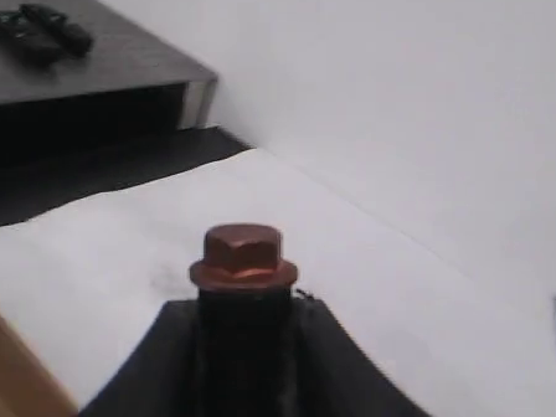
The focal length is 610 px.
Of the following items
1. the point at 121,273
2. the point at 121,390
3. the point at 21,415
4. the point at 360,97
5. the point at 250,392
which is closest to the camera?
the point at 121,390

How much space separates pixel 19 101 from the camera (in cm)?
50.3

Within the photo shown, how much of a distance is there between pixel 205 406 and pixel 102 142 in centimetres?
51.9

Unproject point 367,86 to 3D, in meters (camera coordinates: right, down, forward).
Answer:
(0.094, -0.128, 0.641)

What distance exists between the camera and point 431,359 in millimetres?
495

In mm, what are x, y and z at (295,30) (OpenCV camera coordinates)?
(20, -196, 666)

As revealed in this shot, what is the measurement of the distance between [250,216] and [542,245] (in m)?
0.28

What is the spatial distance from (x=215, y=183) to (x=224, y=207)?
3.6 cm

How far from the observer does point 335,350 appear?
3.80 inches

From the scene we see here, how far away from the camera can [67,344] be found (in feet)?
1.24

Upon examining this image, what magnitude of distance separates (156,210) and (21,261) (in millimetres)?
127

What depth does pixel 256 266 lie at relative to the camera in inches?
4.24

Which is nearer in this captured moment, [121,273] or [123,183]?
[121,273]

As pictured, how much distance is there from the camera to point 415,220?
0.66m

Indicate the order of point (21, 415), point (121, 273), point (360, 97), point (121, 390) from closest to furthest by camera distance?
1. point (121, 390)
2. point (21, 415)
3. point (121, 273)
4. point (360, 97)

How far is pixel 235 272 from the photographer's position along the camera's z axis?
0.11 metres

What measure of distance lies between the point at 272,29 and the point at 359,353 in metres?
0.63

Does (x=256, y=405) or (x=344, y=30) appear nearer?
(x=256, y=405)

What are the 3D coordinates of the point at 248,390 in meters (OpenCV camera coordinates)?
(-0.005, 0.031, 0.106)

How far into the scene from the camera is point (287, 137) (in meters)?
0.71

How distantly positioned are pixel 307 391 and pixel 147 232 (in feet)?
1.33

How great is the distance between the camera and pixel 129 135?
2.016 feet

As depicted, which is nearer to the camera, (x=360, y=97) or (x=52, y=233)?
(x=52, y=233)
